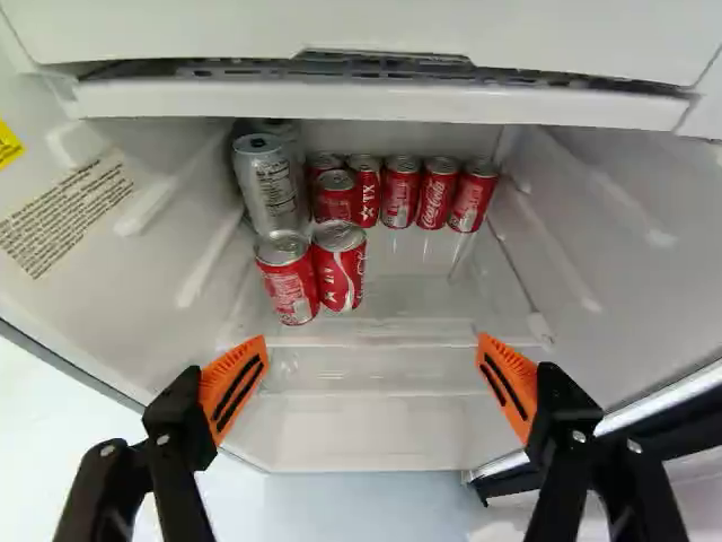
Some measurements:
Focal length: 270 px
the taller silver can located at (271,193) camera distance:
31.7 centimetres
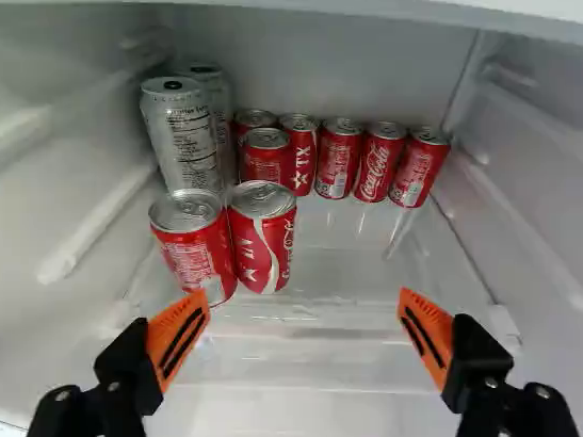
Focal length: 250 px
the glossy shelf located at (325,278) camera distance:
45.9 centimetres
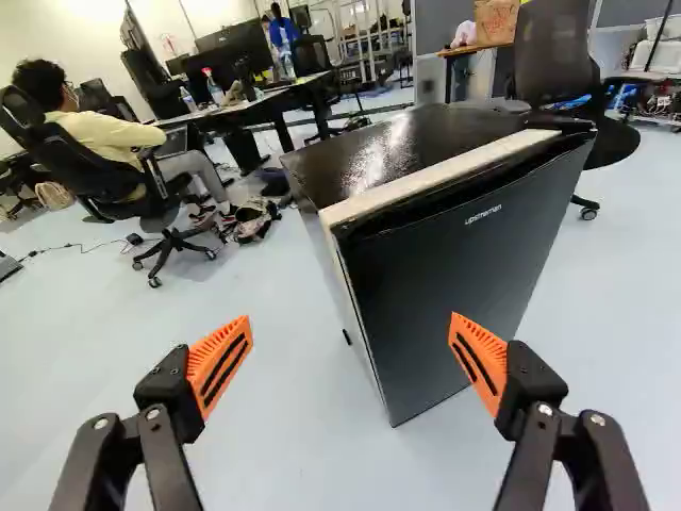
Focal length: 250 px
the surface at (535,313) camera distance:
103.7 centimetres
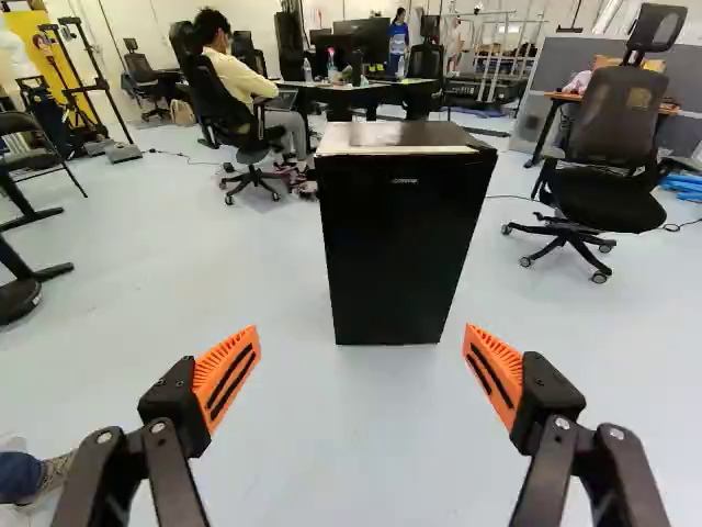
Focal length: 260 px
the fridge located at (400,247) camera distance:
83.1 centimetres
